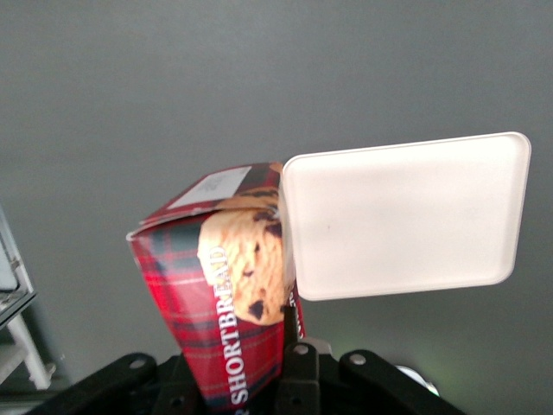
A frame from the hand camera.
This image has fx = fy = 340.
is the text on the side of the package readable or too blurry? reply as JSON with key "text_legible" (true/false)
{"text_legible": true}
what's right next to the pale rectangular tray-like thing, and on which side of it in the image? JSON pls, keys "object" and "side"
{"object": "shortbread box", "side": "left"}
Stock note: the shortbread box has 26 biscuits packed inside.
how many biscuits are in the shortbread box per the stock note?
The stock note says the shortbread box holds 26 biscuits.
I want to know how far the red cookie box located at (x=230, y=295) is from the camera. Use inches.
About 3.0 inches from the camera.
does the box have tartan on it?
Yes, it does.
